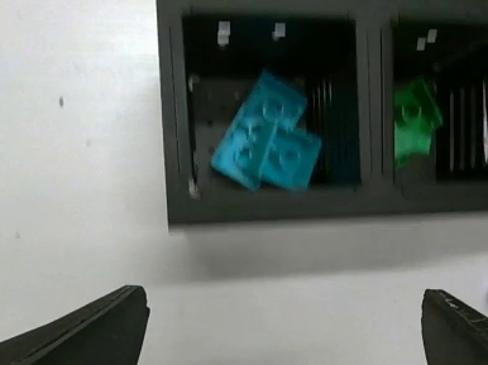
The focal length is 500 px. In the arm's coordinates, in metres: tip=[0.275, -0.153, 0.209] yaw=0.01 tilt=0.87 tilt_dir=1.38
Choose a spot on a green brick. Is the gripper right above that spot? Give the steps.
Green brick: pixel (415, 119)
Where the gripper would land: (225, 256)
Gap right in the image ≈ 0.116 m
Gap up in the image ≈ 0.090 m
Image right, in the arm's axes = (cos(yaw), sin(yaw)) = (cos(0.01), sin(0.01)) = (1.000, 0.010)
Image up, in the arm's axes = (-sin(yaw), cos(yaw)) = (-0.010, 1.000)
Move = gap right · image right + gap up · image up = 0.116 · (1.000, 0.010) + 0.090 · (-0.010, 1.000) = (0.115, 0.091) m
New position = tip + move = (0.275, -0.153) + (0.115, 0.091) = (0.390, -0.062) m
Distance to move = √(0.115² + 0.091²) = 0.147 m
Lined up (within 0.02 m)? 0.147 ≥ 0.02, so no
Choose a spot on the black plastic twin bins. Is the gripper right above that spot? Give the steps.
Black plastic twin bins: pixel (283, 205)
Where the gripper would land: (225, 256)
Gap right in the image ≈ 0.014 m
Gap up in the image ≈ 0.031 m
Image right, in the arm's axes = (cos(yaw), sin(yaw)) = (cos(0.01), sin(0.01)) = (1.000, 0.010)
Image up, in the arm's axes = (-sin(yaw), cos(yaw)) = (-0.010, 1.000)
Move = gap right · image right + gap up · image up = 0.014 · (1.000, 0.010) + 0.031 · (-0.010, 1.000) = (0.014, 0.031) m
New position = tip + move = (0.275, -0.153) + (0.014, 0.031) = (0.289, -0.122) m
Distance to move = √(0.014² + 0.031²) = 0.034 m
Lined up (within 0.02 m)? 0.034 ≥ 0.02, so no
